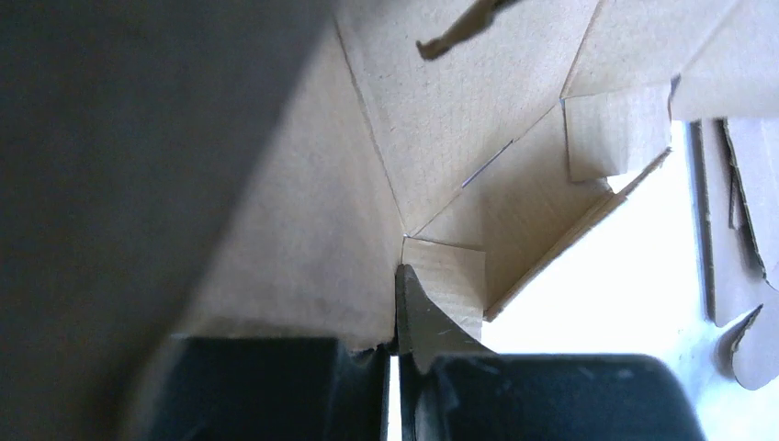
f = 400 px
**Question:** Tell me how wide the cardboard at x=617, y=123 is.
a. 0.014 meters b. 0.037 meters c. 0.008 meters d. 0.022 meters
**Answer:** b

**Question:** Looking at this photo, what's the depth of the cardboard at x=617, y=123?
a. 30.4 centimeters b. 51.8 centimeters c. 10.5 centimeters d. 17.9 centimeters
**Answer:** d

